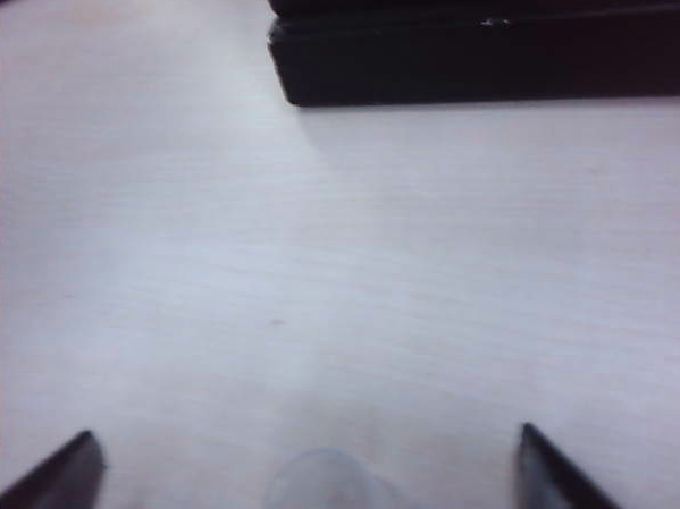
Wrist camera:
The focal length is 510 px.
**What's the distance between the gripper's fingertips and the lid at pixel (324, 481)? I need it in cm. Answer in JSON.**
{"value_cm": 2.3}

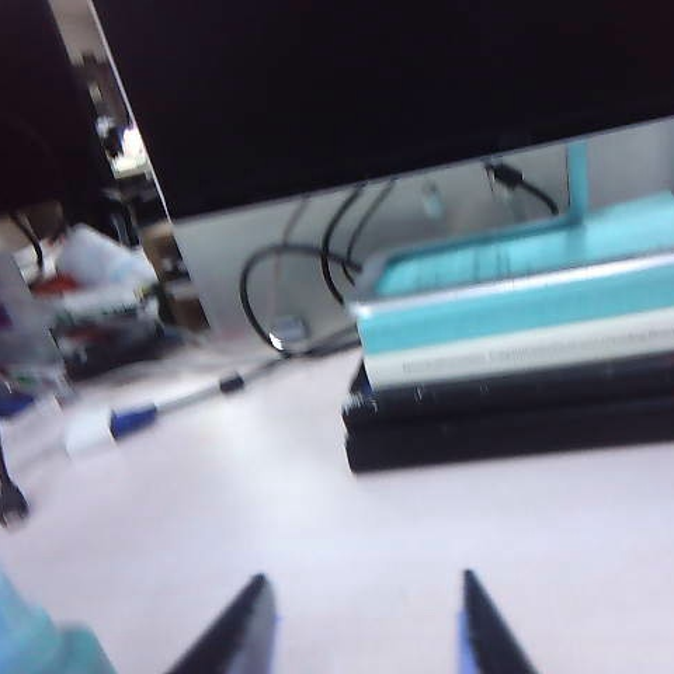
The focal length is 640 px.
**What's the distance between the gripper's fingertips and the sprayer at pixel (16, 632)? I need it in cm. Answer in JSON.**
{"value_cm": 21.4}

